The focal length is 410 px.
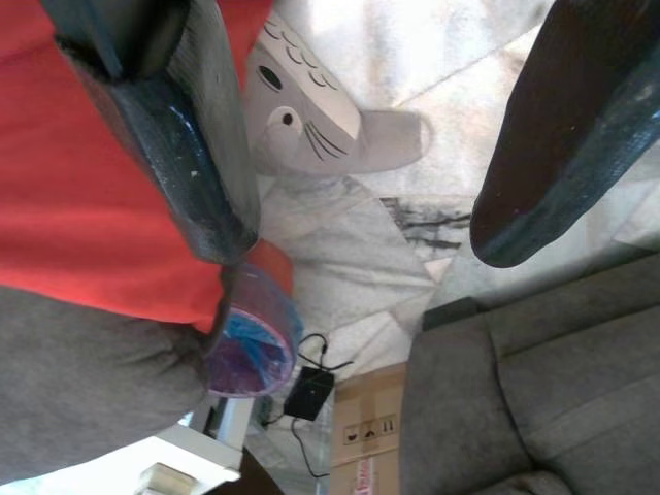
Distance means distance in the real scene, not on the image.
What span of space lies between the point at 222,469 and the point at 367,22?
0.93m

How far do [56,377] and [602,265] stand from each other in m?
1.00

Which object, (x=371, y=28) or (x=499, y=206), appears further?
(x=371, y=28)

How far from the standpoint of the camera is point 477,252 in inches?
3.93

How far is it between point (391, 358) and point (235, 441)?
457 mm

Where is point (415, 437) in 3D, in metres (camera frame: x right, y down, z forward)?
(0.154, 0.349, 0.766)

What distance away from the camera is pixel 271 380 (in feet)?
2.65

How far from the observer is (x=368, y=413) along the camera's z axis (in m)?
1.07

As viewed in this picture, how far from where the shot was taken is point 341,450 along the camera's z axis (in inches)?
41.12

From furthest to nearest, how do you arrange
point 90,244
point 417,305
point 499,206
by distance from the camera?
point 417,305 → point 90,244 → point 499,206

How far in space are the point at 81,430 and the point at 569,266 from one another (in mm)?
937

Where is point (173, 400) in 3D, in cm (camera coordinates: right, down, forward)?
(-15.1, 13.9, 38.2)

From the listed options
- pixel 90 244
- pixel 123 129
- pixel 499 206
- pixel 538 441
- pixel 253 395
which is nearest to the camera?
pixel 123 129

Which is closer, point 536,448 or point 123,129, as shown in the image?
point 123,129

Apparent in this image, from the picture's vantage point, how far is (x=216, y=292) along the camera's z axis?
411mm

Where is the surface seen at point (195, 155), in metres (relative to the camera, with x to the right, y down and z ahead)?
(-0.020, -0.014, 0.060)

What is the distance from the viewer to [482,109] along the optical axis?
0.72 meters

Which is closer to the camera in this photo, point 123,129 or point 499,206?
point 123,129

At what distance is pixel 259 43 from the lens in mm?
606

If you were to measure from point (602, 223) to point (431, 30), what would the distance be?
533mm

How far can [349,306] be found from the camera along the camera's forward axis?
1.03 metres

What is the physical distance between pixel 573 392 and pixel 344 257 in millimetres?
509

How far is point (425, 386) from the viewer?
826 millimetres
